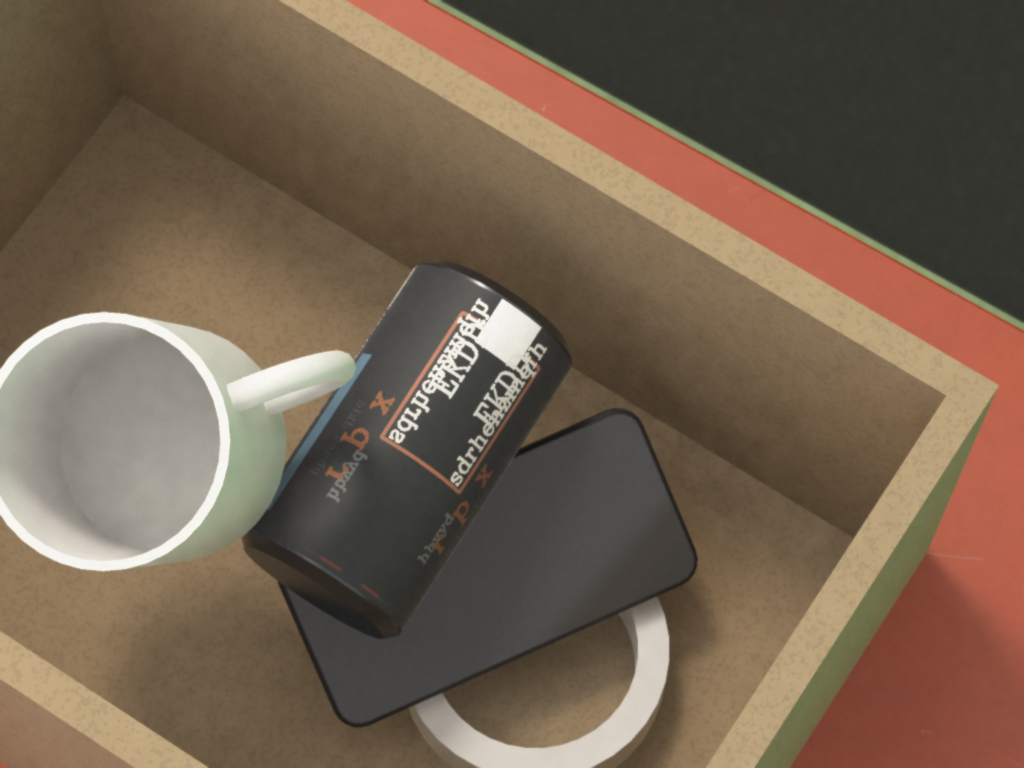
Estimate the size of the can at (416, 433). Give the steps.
Actual size ≈ 13.0 cm
Edges: (309, 601), (508, 290)
Apparent size = √((508 − 309)² + (601 − 290)²) = 369 px
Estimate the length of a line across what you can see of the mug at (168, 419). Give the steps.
Actual size ≈ 8.0 cm
Edges: (144, 566), (185, 326)
Apparent size = √((185 − 144)² + (566 − 326)²) = 243 px
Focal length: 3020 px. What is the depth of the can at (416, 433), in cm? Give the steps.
Distance = focal length × actual size / apparent size = 3020 × 13.0 / 369 = 106.4 cm
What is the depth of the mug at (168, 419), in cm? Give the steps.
Distance = focal length × actual size / apparent size = 3020 × 8.0 / 243 = 99.4 cm
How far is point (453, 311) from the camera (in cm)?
104.3
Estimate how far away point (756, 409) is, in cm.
109.8
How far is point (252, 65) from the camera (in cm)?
110.7
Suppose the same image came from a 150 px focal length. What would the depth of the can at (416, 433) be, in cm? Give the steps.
Distance = focal length × actual size / apparent size = 150 × 13.0 / 369 = 5.3 cm
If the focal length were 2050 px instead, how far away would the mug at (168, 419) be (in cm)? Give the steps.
Distance = focal length × actual size / apparent size = 2050 × 8.0 / 243 = 67.5 cm
